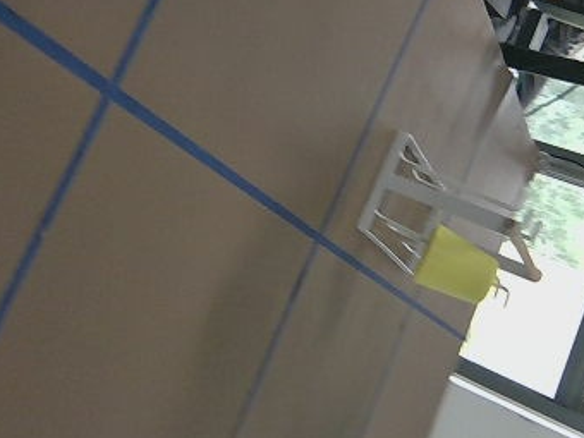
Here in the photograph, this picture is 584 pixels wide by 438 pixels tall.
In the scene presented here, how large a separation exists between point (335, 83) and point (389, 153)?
0.646 ft

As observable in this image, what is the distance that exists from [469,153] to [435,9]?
34.7 cm

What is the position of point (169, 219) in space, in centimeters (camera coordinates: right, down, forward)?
(-9.8, 0.0, 64.0)

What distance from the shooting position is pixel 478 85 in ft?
3.79

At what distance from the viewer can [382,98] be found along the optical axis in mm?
899

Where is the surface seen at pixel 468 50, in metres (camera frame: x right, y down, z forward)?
(0.240, -0.230, 1.076)

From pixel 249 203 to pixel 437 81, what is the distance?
399mm

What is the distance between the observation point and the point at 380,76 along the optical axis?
876 mm

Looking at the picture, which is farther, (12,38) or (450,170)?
(450,170)

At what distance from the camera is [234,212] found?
2.360ft

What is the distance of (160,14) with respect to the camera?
54.5 cm

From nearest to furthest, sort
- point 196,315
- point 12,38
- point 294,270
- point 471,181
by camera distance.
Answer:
point 12,38, point 196,315, point 294,270, point 471,181

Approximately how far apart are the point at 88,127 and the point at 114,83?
0.04 m

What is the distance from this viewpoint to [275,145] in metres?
0.74

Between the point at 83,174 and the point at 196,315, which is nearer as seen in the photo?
the point at 83,174

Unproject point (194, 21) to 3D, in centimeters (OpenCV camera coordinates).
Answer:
(-7.2, -14.5, 57.9)

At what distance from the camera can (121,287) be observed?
61.9 cm

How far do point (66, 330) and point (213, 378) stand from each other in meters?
0.24

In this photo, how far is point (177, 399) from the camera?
749 millimetres

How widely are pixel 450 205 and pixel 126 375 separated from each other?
43.5 centimetres

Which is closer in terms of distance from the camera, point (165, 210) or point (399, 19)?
point (165, 210)

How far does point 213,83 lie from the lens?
62.4cm

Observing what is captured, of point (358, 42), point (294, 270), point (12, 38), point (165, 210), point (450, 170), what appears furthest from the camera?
point (450, 170)
